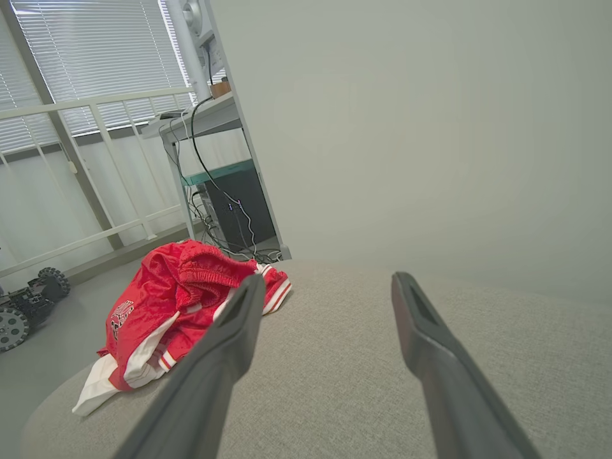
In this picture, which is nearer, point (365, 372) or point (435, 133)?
point (365, 372)

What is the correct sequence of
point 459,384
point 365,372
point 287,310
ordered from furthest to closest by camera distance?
point 287,310 → point 365,372 → point 459,384

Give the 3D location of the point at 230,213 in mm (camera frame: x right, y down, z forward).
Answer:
(-345, -71, 1463)

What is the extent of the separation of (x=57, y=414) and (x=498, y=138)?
0.748 metres

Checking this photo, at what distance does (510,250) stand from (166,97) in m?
2.275

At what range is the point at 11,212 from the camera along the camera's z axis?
1.801 m

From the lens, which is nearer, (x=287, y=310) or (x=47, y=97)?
(x=287, y=310)

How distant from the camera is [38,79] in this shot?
1811 millimetres

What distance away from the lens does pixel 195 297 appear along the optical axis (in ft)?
1.341

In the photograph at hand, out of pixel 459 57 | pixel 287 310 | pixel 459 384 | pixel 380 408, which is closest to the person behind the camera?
pixel 459 384

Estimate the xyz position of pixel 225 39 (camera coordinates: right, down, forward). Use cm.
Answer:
(-23.4, -55.4, 92.3)

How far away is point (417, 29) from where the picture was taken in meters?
0.558

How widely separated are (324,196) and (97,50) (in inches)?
78.89

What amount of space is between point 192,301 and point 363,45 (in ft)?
1.933

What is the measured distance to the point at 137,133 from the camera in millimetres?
2042

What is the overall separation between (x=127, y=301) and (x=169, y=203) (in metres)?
1.928

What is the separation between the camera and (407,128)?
64.1 centimetres

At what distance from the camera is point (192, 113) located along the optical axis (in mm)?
1076

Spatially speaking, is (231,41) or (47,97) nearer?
(231,41)

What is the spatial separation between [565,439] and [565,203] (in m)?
0.443

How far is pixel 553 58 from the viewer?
1.447 ft

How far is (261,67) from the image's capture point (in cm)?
86.4

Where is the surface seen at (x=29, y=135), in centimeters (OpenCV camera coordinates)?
(-156.9, -53.3, 181.2)
